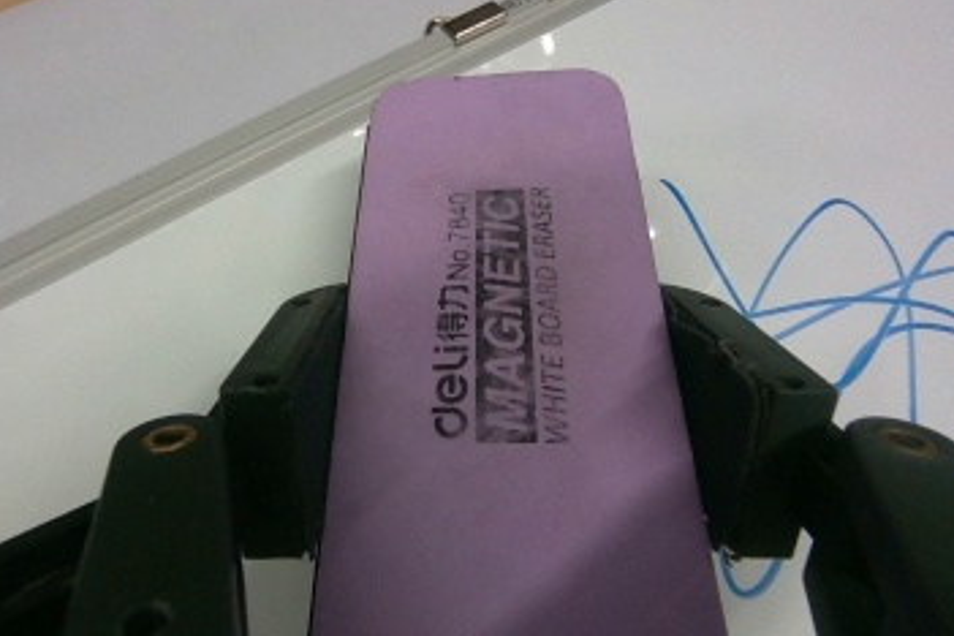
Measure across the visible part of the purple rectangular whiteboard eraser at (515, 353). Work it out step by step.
Actual size: about 4.6 cm
Opposite edges: (343, 353), (669, 353)
Size in pixels = 669 - 343 = 326 px
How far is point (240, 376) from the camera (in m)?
0.07
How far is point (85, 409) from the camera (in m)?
0.12
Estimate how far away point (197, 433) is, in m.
0.07
